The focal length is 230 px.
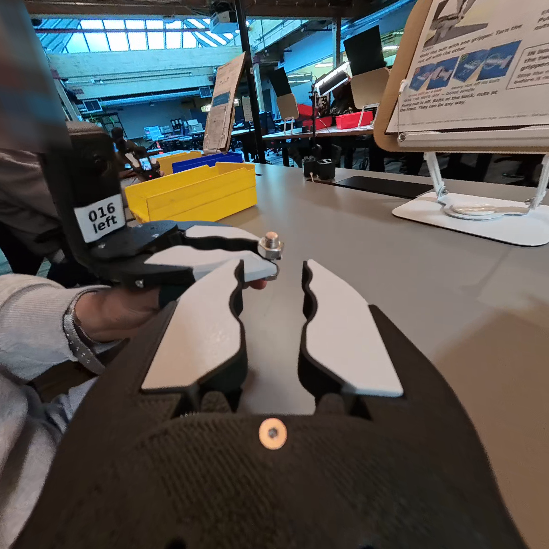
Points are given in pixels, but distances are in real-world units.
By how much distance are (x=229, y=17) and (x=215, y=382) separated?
6946 millimetres

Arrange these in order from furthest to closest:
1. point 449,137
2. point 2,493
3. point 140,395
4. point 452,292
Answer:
point 449,137 → point 452,292 → point 2,493 → point 140,395

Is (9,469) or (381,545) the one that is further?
(9,469)

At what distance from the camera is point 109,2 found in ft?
13.461

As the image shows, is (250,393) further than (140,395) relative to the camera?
Yes

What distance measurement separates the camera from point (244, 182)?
23.09 inches

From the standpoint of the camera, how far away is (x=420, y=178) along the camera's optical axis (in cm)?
63.3

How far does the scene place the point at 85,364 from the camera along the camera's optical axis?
0.225 m

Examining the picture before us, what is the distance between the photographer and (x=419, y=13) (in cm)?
36.0

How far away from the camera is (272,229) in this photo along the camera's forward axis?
0.499m

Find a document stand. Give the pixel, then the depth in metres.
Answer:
[475, 220], 0.396 metres

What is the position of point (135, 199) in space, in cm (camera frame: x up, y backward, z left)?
(20.3, -62.1, 37.4)

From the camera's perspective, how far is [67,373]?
3.720ft

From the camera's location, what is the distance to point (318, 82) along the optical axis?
195.9 cm

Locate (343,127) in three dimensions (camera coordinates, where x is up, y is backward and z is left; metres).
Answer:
(1.374, -2.160, -0.648)

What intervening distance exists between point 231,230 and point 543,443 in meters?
0.262

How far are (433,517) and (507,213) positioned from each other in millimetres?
523

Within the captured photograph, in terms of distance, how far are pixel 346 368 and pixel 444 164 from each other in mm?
3881

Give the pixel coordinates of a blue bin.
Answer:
(208, 160)
